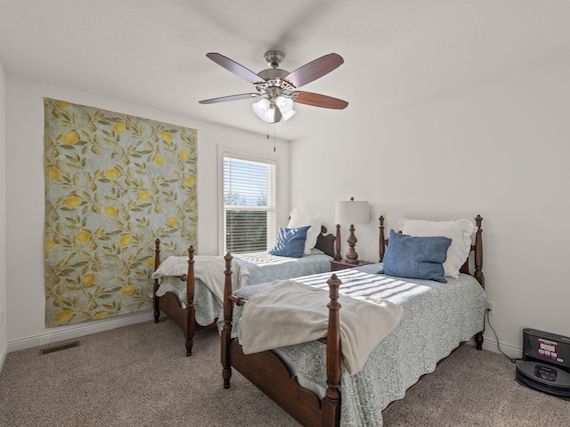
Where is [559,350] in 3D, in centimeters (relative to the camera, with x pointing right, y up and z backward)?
(201, -101, -225)

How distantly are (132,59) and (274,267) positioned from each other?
227cm

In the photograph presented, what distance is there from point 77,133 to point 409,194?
3487 millimetres

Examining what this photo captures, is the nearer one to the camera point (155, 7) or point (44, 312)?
point (155, 7)

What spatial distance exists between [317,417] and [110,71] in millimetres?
2960

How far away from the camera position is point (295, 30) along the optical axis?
199cm

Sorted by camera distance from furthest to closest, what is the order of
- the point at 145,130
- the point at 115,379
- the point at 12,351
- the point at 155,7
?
the point at 145,130
the point at 12,351
the point at 115,379
the point at 155,7

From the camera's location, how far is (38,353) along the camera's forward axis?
258 centimetres

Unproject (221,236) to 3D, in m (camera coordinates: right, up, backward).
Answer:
(-0.84, -0.31, -3.96)

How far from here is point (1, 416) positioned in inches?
70.2

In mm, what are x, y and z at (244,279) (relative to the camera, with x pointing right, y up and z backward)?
(-388, -635, -2875)

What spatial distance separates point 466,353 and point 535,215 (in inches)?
51.5

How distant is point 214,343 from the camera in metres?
2.80

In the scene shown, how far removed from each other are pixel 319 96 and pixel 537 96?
71.0 inches

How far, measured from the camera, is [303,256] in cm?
380

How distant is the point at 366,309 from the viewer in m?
1.61

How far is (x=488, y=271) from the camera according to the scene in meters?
2.76

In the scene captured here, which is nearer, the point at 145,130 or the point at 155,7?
the point at 155,7

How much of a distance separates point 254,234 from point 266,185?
2.57ft

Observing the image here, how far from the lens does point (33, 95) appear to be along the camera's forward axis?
2.71 metres

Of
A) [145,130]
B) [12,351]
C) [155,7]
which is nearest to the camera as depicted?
[155,7]

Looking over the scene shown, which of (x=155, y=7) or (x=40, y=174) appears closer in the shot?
(x=155, y=7)

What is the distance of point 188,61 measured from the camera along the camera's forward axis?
2.38 m
